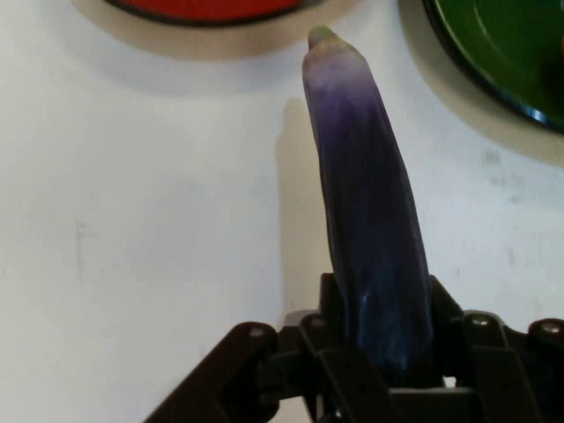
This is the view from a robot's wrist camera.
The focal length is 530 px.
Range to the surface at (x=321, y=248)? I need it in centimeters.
Depth: 29.9 cm.
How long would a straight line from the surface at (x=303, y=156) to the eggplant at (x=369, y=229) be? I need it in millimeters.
Estimated: 155 mm.
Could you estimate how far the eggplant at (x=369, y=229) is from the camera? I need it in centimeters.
Estimated at 16.0 cm.
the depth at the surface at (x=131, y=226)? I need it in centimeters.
Depth: 31.4 cm.
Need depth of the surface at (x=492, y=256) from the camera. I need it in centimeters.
About 28.7 cm.
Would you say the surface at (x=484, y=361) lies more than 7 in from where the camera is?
No
